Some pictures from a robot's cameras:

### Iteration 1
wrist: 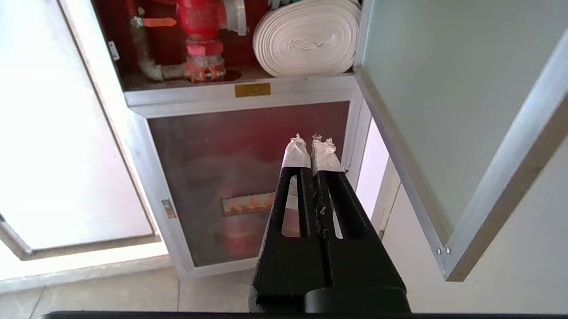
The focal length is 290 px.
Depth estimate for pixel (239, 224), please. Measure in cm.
roughly 106.1 cm


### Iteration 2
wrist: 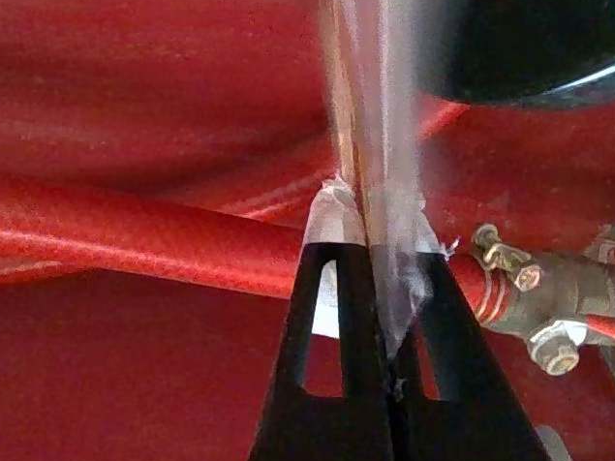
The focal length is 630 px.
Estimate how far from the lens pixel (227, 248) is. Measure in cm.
roughly 19.4 cm

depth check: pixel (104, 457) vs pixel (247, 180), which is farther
pixel (247, 180)

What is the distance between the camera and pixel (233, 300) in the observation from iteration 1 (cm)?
roughly 126.9 cm

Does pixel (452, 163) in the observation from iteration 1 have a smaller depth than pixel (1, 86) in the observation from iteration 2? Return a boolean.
false

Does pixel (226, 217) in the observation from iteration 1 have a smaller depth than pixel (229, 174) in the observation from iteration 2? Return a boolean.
false

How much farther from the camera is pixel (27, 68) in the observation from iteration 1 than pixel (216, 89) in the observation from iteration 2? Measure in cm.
56.7 cm

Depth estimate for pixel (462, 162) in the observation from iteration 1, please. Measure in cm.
roughly 32.5 cm

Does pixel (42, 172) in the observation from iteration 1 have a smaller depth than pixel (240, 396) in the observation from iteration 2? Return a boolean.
false

